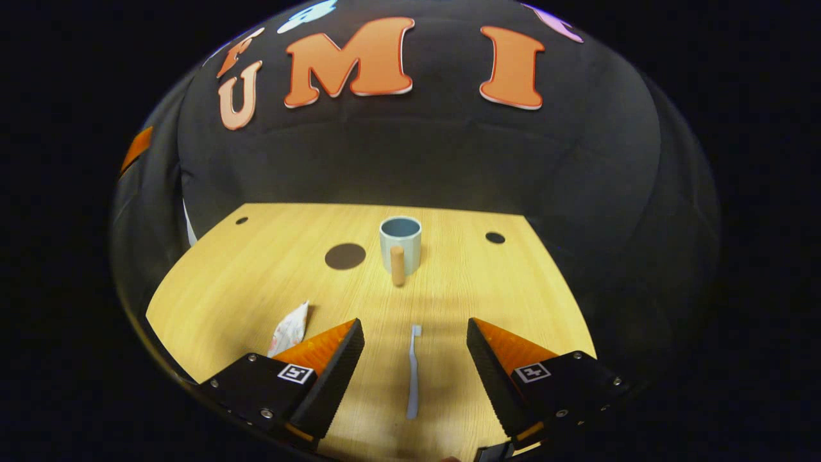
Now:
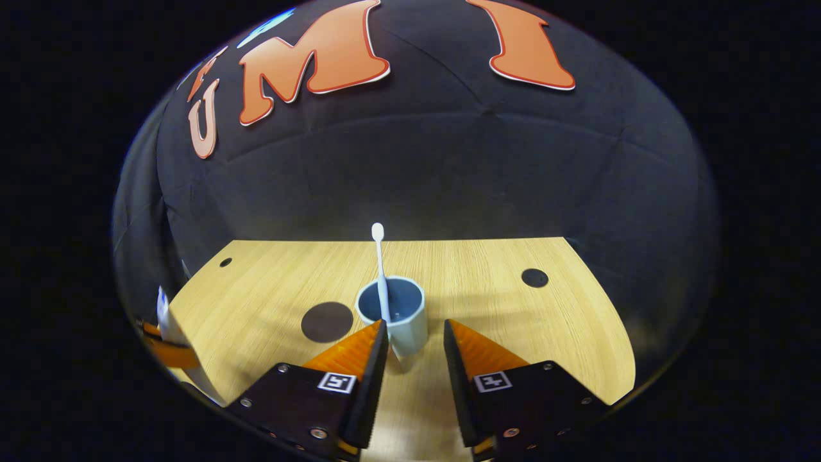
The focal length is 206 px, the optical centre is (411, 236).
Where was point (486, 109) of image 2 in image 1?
[471, 123]
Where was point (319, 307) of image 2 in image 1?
[339, 247]
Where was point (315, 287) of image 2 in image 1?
[334, 234]
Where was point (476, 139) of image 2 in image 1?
[460, 142]
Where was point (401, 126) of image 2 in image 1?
[413, 128]
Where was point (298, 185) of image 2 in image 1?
[325, 159]
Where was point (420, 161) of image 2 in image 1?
[421, 152]
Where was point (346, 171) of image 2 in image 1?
[367, 152]
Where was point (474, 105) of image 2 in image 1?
[463, 120]
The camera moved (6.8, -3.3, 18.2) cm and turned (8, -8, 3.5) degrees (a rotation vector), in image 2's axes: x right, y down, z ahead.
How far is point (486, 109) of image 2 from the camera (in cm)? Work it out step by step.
In image 1: (471, 123)
Lens distortion: too large to triangulate
Depth by eye ≈ 25.3 cm
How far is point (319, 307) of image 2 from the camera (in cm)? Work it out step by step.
In image 1: (339, 247)
Lens distortion: too large to triangulate
Depth by eye ≈ 31.6 cm
